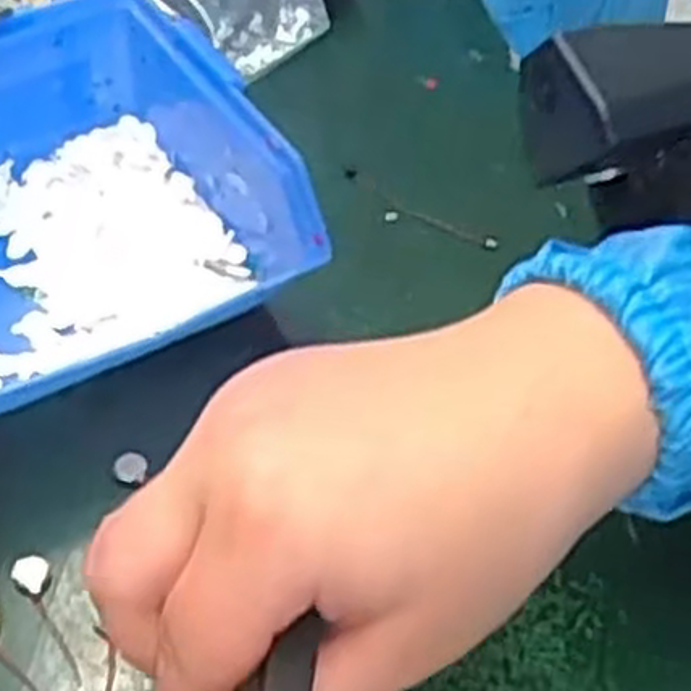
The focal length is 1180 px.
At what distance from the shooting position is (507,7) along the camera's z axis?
818 millimetres

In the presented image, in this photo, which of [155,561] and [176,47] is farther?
[176,47]

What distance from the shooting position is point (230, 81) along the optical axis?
0.367 meters

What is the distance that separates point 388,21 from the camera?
1.629 feet

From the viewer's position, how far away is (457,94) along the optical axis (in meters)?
0.476

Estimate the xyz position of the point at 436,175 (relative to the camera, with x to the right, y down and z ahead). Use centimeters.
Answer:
(3.2, -6.2, 44.3)

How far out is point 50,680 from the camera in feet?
0.973

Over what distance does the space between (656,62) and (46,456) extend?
0.630 ft

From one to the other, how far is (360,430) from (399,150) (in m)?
0.221

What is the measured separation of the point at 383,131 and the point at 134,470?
176 millimetres

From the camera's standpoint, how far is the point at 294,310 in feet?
1.296

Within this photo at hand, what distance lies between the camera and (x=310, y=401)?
0.253 meters

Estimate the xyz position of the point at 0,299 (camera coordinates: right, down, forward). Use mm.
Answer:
(-115, -16, 383)

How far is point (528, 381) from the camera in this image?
0.257 m

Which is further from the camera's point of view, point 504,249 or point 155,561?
point 504,249

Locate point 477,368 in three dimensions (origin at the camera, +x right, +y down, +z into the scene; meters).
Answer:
(0.027, 0.005, 0.262)

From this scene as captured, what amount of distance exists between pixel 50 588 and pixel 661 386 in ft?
0.543

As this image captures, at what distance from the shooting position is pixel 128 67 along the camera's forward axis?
1.377ft

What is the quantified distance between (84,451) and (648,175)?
0.562ft

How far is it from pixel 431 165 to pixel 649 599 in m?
0.185
